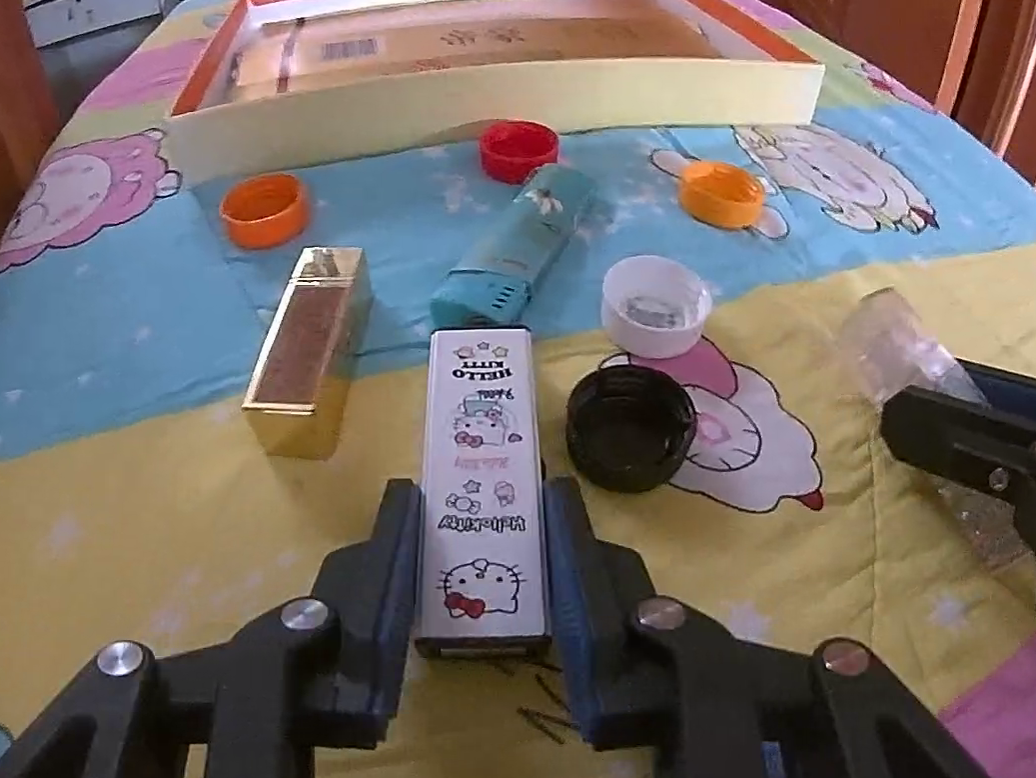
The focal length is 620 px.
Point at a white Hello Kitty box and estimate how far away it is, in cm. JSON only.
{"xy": [482, 558], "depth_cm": 11.0}
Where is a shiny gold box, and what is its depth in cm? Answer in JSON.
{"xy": [293, 405], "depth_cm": 13.0}
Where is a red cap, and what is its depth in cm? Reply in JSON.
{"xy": [516, 147], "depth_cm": 22.9}
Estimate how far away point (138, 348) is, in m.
0.165
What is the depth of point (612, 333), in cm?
16.2
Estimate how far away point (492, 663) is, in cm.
10.6
